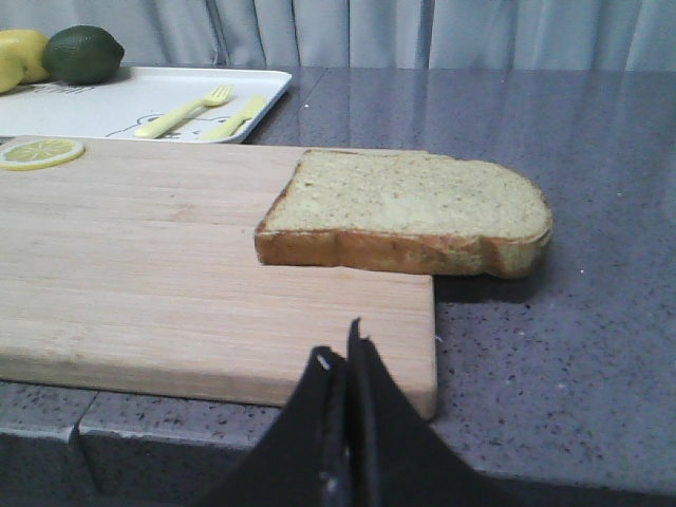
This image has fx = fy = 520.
**Along the gripper's pointing direction, how far is the fingertip plane from the wooden cutting board located at (137, 289)?**
11.5cm from the fingertips.

**How far is the bread located at (414, 211) laterally from where the fingertips are?**
Should be 3.6cm to the right.

**The bread located at (414, 211): still ahead of the fingertips after they advance 7cm in the direction they face?**
yes

**The wooden cutting board located at (137, 289) left of the gripper?**
yes

